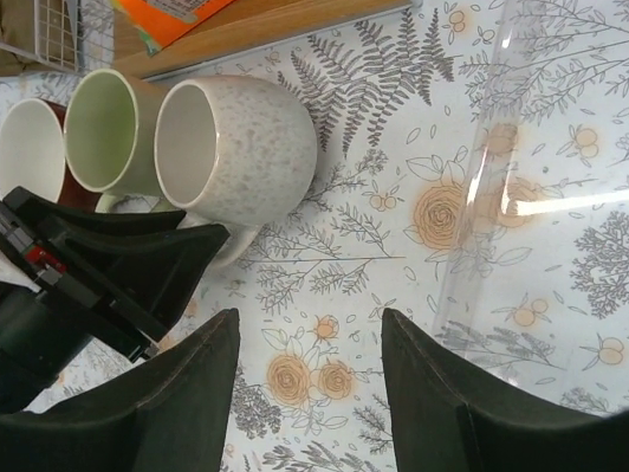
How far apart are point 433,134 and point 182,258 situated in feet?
0.585

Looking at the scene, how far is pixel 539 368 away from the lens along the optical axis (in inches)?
10.50

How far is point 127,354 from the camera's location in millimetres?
262

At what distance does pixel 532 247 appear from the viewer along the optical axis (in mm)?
270

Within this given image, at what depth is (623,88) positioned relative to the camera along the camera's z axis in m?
0.249

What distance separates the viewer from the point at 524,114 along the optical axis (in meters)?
0.274

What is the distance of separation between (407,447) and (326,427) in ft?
0.825

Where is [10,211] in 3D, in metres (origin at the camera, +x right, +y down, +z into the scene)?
(-0.157, -0.013, 0.237)

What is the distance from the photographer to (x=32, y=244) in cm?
21.7

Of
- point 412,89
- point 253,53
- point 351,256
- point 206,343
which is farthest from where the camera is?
point 253,53

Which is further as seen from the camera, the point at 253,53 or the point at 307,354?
the point at 253,53

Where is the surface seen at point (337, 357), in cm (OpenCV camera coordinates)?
(1.7, 8.9, 33.4)

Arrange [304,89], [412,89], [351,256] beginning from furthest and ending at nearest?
[304,89], [351,256], [412,89]

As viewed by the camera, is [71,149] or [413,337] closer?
[413,337]

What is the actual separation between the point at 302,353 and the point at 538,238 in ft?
0.602

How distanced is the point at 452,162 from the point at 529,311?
10.2 cm

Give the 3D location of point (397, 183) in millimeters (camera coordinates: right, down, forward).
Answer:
(56, -35, 313)

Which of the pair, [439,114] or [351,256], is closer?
[439,114]

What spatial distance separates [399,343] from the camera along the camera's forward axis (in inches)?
4.52

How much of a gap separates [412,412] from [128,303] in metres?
0.199

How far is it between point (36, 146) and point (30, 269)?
10.46 inches

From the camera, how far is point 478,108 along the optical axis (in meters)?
0.288

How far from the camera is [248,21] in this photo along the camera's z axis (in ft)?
1.187
